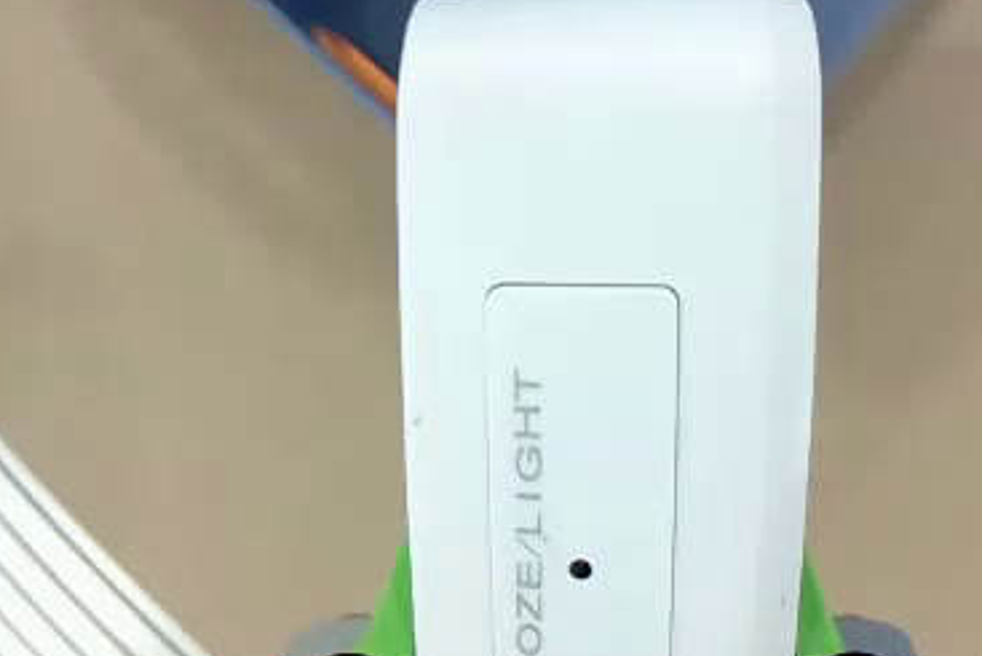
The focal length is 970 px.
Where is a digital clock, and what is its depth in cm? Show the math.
Location: (608, 319)
Opposite edges: (408, 440), (809, 440)
Span in pixels = 809 − 408 = 401 px
True span ≈ 4.4 cm
Distance = focal length × true span ÷ span in pixels = 970 × 4.4 ÷ 401 = 10.6 cm
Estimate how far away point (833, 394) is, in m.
0.383
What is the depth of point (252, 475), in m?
0.395
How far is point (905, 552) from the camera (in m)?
0.385
